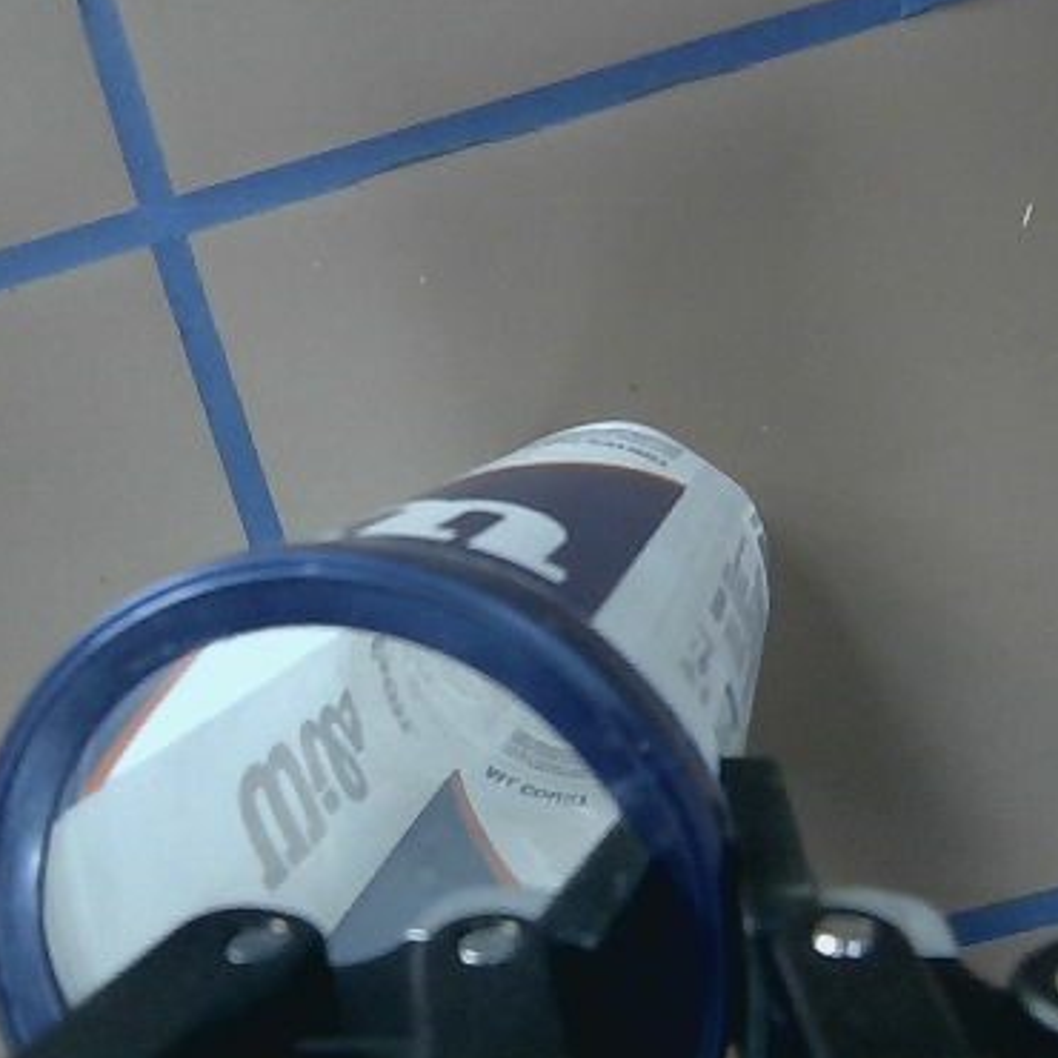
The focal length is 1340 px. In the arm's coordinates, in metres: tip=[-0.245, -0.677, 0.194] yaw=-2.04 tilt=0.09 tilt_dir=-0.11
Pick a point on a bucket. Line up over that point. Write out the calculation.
Bucket: at (381, 730)
Spot straight below the gripper: (689, 575)
Error right in the picture ~ -0.046 m
Error up in the picture ~ 0.004 m
Picture right, in the arm's axes = (cos(yaw), sin(yaw)) = (cos(-2.04), sin(-2.04)) = (-0.452, -0.892)
Picture up, in the arm's axes = (-sin(yaw), cos(yaw)) = (0.892, -0.452)
Move = error right * picture right + error up * picture up = -0.046 * (-0.452, -0.892) + 0.004 * (0.892, -0.452) = (0.024, 0.039) m
Goal = tip + move = (-0.245, -0.677) + (0.024, 0.039) = (-0.221, -0.638) m
Distance to move = sqrt(0.024**2 + 0.039**2) = 0.046 m
Already lined up (within 0.02 m)? 0.046 >= 0.02, so no
